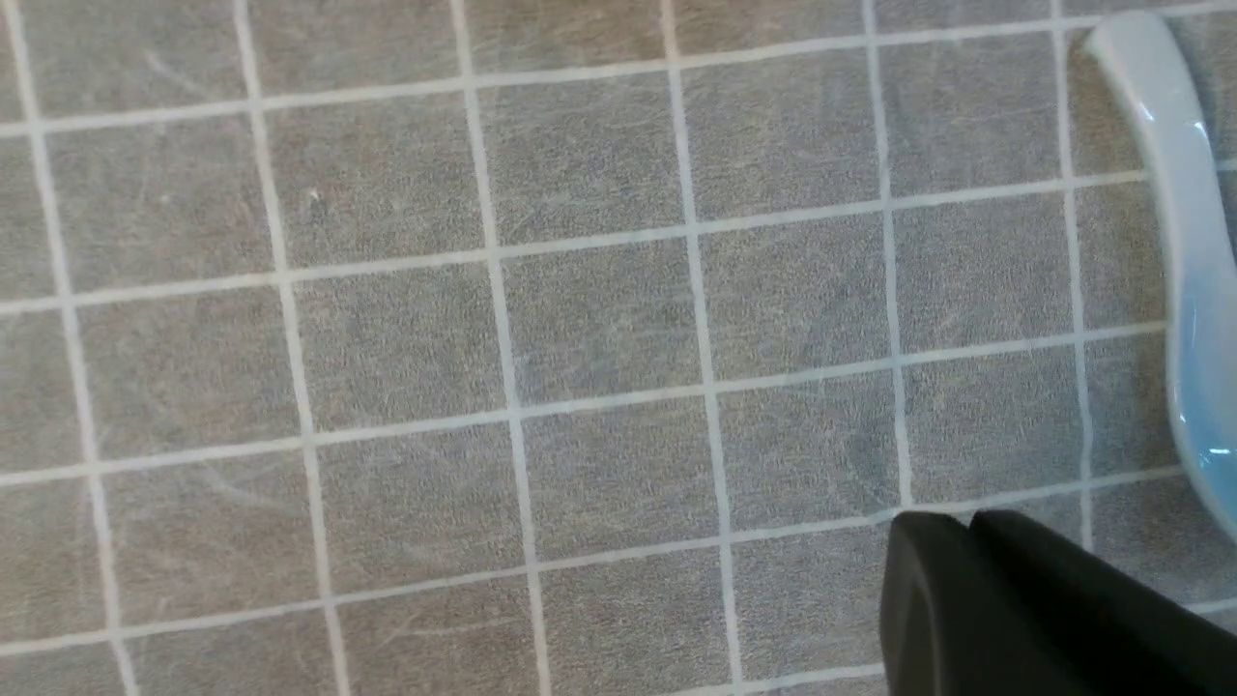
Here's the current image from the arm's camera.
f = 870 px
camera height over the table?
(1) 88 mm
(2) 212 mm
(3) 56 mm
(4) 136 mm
2
